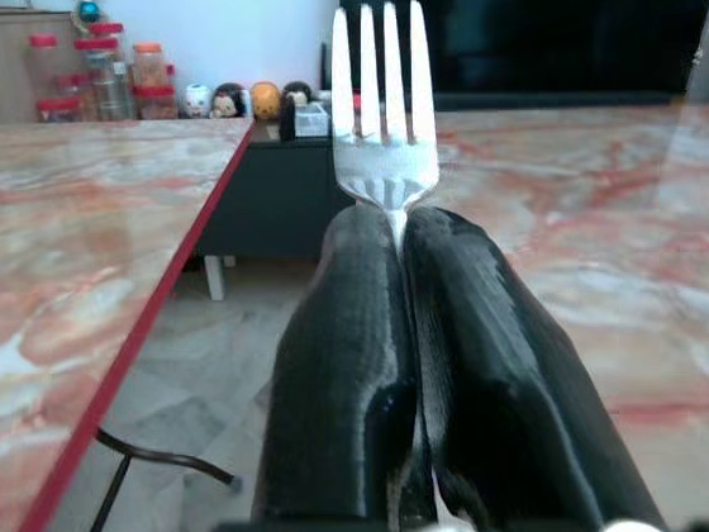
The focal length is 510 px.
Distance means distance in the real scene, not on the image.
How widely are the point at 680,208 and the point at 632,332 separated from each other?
0.247m

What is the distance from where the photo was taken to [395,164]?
0.372 ft

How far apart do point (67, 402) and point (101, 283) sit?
0.477 feet

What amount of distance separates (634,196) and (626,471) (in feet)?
1.791

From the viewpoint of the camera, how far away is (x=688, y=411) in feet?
0.866

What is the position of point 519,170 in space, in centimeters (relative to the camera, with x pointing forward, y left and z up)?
(62.7, -20.0, 11.6)

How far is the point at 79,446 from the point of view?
0.802 ft

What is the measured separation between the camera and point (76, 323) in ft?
1.103

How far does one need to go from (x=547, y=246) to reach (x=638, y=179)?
0.719 ft

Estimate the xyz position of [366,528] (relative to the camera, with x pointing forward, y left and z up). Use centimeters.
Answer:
(5.7, -0.1, -2.9)

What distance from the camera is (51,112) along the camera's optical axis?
125.2 centimetres

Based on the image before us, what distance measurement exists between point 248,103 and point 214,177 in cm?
100.8

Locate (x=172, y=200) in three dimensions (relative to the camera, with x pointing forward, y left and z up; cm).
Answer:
(53.5, 19.4, 6.9)

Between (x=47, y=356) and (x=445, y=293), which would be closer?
(x=445, y=293)

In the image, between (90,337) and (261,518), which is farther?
(90,337)

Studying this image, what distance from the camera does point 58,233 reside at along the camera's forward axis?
481 mm

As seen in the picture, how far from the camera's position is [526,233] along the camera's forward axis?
468 millimetres

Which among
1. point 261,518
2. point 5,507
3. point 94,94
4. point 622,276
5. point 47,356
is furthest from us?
point 94,94

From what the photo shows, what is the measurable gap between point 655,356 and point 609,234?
0.181 meters

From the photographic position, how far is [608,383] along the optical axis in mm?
285

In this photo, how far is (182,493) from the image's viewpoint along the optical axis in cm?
104.7

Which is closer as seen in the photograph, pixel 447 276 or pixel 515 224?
pixel 447 276

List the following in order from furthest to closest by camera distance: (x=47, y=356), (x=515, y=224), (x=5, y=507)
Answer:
(x=515, y=224)
(x=47, y=356)
(x=5, y=507)
